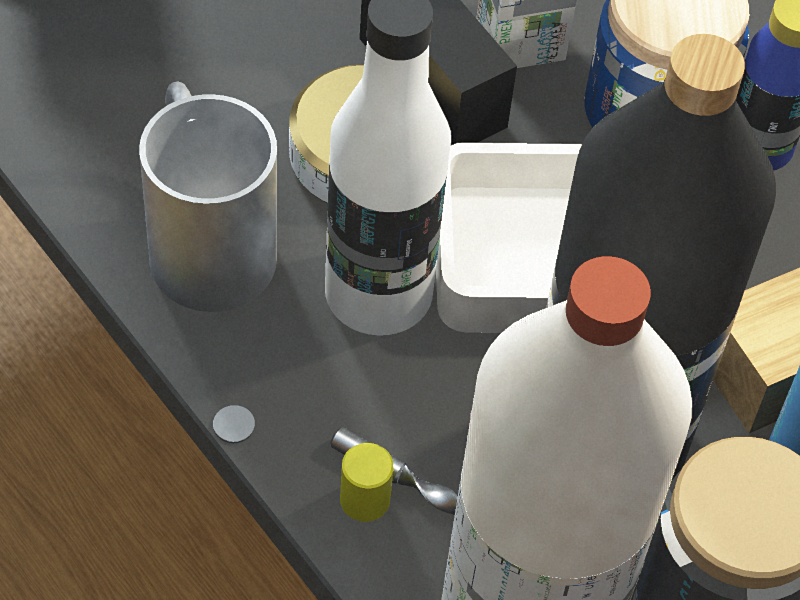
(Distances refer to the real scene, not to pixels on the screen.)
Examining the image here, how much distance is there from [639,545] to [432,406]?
240 millimetres

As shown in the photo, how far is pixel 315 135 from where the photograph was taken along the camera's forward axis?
3.747 feet

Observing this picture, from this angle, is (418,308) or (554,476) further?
(418,308)

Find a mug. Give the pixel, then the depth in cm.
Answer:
[210,233], 105.4 cm

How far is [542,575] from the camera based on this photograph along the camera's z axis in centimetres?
86.8

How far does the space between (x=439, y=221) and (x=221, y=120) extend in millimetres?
130

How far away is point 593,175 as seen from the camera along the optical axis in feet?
2.874

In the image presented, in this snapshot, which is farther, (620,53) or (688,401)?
(620,53)

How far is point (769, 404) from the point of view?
1071 millimetres

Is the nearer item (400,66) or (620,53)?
(400,66)

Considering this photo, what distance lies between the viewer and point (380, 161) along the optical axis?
3.250ft

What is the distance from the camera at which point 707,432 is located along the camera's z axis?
1.090 metres

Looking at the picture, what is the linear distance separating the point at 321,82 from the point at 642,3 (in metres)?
0.187

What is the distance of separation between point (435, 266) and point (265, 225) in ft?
0.311

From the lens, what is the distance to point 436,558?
1.041 metres

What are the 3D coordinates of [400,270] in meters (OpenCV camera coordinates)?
(0.000, -0.015, 1.063)

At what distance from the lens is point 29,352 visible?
7.023ft

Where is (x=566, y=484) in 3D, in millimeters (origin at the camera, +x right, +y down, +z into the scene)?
(65, 72, 802)
